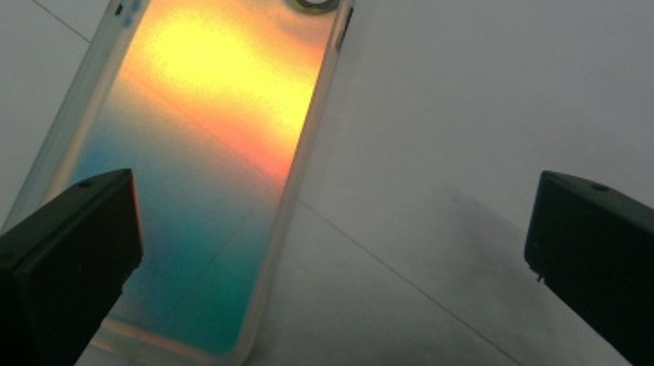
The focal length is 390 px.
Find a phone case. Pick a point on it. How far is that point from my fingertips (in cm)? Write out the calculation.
Where the fingertips would meet: pixel (326, 185), depth ≈ 11.2 cm
Phone case: pixel (191, 106), depth ≈ 12.3 cm
Ahead = object depth - fingertip depth = 12.3 - 11.2 = 1.1 cm
Right of the fingertips ≈ -4.2 cm
Down from the fingertips ≈ -2.4 cm
Distance = sqrt(ahead^2 + right^2 + down^2) = sqrt(1.1^2 + (-4.2)^2 + (-2.4)^2) = 5.0 cm
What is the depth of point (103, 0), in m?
0.135
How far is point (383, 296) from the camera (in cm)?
10.7
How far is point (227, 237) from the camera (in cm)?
11.3
